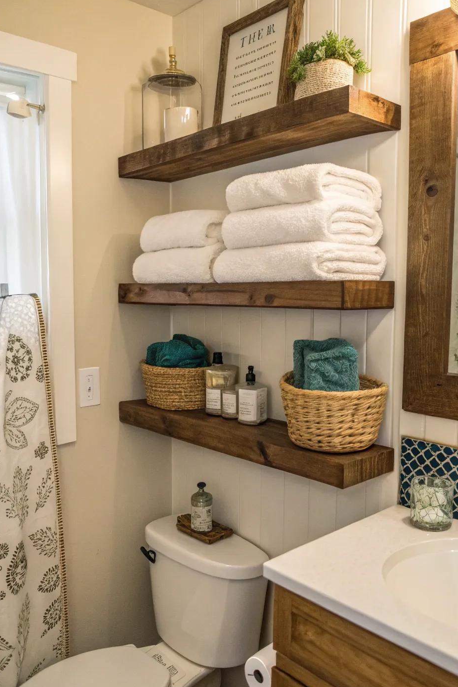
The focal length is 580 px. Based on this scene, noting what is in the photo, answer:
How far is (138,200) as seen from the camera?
6.19ft

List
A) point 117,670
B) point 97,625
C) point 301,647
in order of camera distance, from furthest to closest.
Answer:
point 97,625 → point 117,670 → point 301,647

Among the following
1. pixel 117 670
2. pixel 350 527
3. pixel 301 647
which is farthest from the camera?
pixel 117 670

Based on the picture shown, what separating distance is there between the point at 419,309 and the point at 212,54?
1085 millimetres

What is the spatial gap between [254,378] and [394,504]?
491mm

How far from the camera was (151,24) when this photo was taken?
1.87m

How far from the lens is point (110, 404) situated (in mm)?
1858

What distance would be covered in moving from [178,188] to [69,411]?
818mm

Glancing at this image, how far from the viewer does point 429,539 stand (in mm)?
1133

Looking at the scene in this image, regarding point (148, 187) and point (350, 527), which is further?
point (148, 187)

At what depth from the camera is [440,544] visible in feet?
3.70

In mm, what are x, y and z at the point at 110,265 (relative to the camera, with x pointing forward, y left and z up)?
(1828, 375, 248)

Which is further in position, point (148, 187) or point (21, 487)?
point (148, 187)

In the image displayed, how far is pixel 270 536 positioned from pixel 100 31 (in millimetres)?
1587

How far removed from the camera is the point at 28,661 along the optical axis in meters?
1.61

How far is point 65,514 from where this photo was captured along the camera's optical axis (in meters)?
1.76

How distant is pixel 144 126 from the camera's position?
1865 millimetres

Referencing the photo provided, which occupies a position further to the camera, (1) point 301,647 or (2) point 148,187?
(2) point 148,187

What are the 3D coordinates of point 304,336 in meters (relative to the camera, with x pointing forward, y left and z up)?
(1.54, -0.20, 0.02)

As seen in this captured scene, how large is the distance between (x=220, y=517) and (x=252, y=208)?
1.00 meters

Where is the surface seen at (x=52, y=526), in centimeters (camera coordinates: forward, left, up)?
(166, 51, -52)

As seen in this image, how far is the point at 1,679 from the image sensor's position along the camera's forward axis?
5.05ft

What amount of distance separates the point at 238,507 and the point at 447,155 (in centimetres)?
115
